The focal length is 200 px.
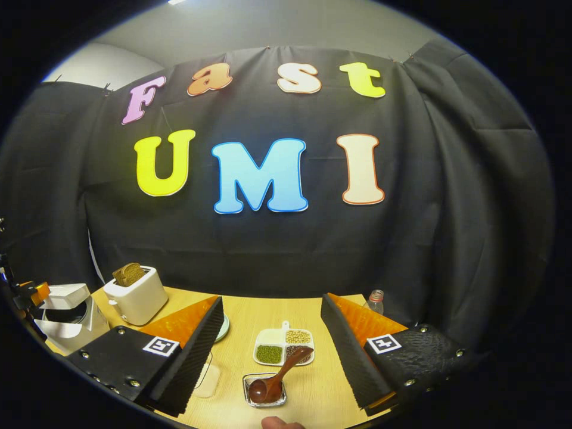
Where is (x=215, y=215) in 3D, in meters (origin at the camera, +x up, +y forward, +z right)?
(-0.006, 0.712, -0.275)

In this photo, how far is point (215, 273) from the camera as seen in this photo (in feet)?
2.416

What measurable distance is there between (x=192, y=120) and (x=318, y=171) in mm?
598

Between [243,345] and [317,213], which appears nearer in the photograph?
[243,345]

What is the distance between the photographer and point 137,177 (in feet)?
2.129

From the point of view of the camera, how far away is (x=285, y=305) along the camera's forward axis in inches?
24.37

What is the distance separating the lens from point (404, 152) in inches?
25.31

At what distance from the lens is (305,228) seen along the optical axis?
708 millimetres

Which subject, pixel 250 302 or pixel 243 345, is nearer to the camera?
pixel 243 345

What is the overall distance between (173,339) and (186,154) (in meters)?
0.798

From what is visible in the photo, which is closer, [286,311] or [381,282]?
[286,311]

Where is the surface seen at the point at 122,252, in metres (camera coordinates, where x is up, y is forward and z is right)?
(-0.225, 0.704, -0.843)

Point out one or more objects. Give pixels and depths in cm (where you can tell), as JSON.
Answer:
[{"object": "small bottle", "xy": [376, 300], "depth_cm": 34.3}, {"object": "brown wooden spoon", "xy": [271, 381]}, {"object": "worktop", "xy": [316, 386]}, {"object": "divided dish", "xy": [283, 347], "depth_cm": 40.2}, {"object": "rice cooker", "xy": [66, 313]}, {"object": "toaster", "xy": [135, 295], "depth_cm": 41.5}]

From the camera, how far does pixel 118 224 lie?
2.243ft

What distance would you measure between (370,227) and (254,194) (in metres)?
0.472

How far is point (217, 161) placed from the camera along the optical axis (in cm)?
69.2

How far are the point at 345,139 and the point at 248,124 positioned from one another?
15.21 inches

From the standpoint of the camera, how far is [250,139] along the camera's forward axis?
68.4cm
